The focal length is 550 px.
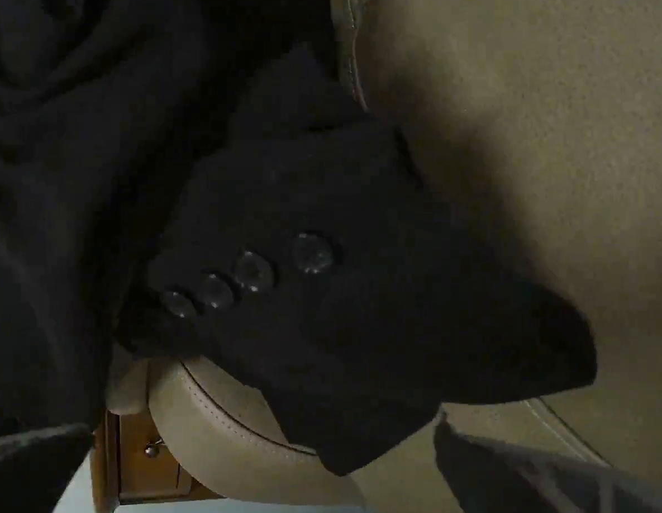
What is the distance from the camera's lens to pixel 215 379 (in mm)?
324

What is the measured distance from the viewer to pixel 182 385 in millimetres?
330

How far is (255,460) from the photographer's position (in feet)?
1.06

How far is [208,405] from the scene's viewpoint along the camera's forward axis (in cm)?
32.2

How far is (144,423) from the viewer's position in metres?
0.63

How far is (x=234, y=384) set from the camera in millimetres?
323

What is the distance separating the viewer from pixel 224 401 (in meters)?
0.32

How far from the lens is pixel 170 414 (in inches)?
14.00

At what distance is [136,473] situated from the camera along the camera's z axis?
65.5 centimetres
